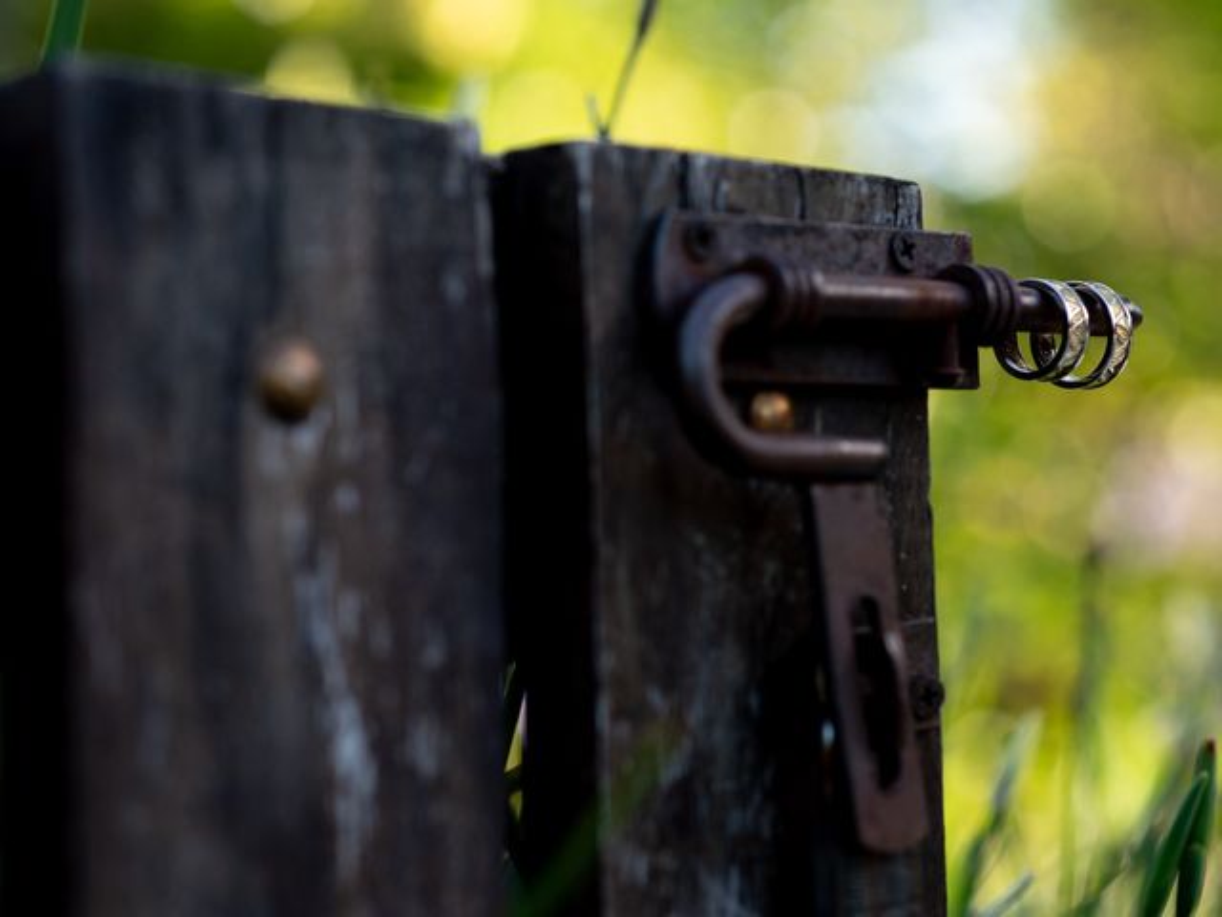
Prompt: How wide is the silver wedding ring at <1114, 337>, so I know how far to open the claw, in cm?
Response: Approx. 2.1 cm

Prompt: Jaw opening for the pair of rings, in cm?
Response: Approx. 2.9 cm

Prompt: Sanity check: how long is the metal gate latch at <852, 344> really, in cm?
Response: Approx. 12.3 cm

